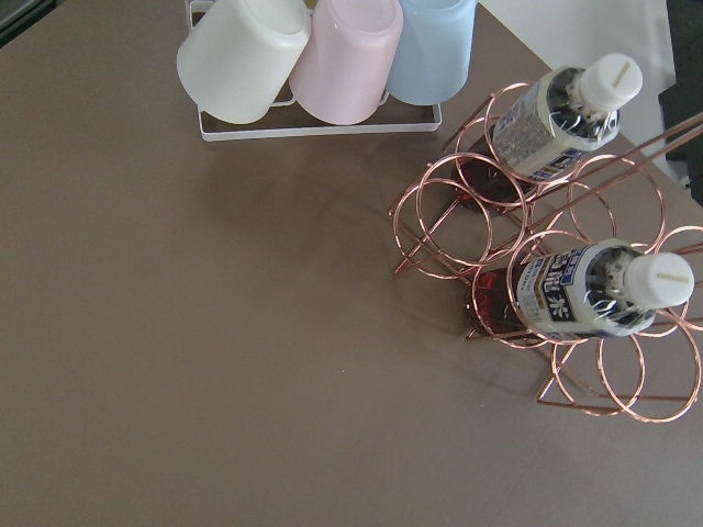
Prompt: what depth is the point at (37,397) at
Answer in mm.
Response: Roughly 391 mm from the viewpoint.

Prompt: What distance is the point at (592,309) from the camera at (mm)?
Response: The point at (592,309) sits about 327 mm away.

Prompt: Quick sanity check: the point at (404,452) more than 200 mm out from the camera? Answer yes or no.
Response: yes

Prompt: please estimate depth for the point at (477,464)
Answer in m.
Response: Maybe 0.458 m.

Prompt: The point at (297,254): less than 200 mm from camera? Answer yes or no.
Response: no

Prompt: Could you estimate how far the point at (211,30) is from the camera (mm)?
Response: I'd say 328 mm.

